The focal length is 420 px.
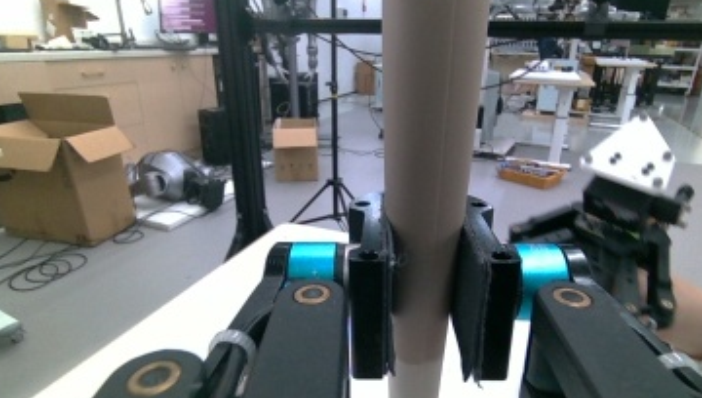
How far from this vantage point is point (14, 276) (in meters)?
1.811

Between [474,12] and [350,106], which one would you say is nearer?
[474,12]

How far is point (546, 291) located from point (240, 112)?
55.86 inches

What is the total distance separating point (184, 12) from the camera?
11.261 ft

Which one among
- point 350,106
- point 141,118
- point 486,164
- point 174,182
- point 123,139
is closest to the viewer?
point 123,139

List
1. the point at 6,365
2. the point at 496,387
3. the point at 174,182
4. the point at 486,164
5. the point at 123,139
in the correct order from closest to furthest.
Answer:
the point at 496,387
the point at 6,365
the point at 123,139
the point at 174,182
the point at 486,164

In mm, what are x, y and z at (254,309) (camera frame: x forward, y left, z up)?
(75, 17, -19)

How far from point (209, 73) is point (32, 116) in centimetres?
142.0

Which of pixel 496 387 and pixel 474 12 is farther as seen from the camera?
pixel 496 387

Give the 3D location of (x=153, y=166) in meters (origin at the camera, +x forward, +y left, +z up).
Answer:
(2.419, 1.101, 0.178)

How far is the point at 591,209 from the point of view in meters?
0.291

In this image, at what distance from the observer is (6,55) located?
2.185 m

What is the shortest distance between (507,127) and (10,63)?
3.835 m

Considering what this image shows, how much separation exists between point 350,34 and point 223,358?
1190mm

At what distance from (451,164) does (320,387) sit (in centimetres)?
4.6

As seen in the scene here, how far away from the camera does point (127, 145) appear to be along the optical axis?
6.872 feet

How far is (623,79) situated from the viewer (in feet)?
16.552

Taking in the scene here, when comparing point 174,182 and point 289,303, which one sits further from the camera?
point 174,182

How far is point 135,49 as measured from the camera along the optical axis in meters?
2.880

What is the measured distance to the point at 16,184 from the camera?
79.26 inches

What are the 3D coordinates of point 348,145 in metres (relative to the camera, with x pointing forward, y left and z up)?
(3.837, 0.020, 0.482)

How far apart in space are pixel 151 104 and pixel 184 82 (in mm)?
347

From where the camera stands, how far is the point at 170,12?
11.138 ft
